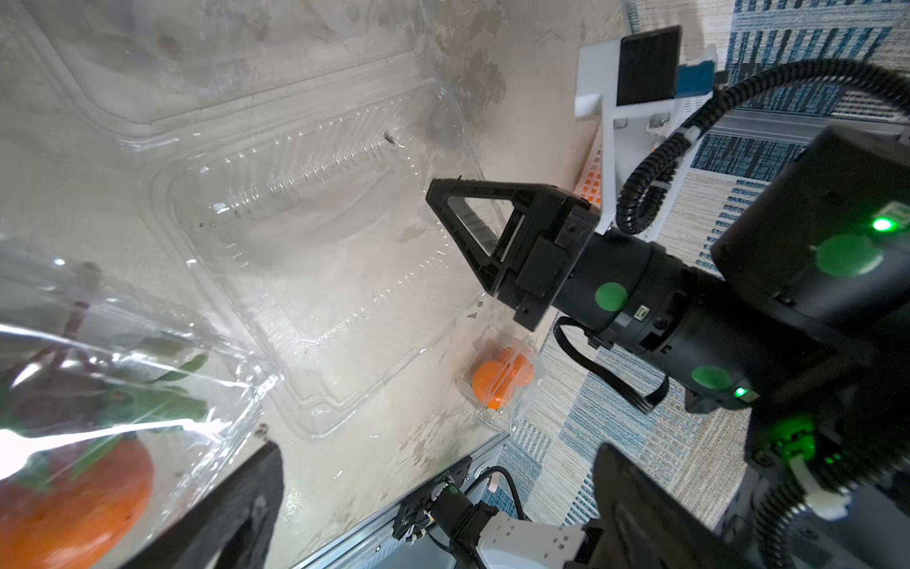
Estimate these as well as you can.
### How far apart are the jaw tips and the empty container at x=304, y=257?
0.171 m

